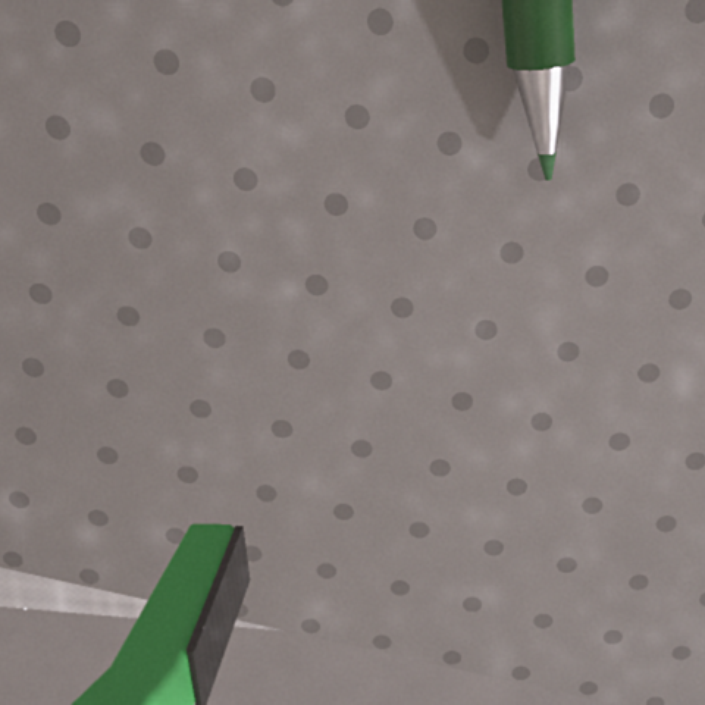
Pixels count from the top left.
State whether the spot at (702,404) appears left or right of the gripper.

right

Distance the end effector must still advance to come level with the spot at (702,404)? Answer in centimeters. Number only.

12.6

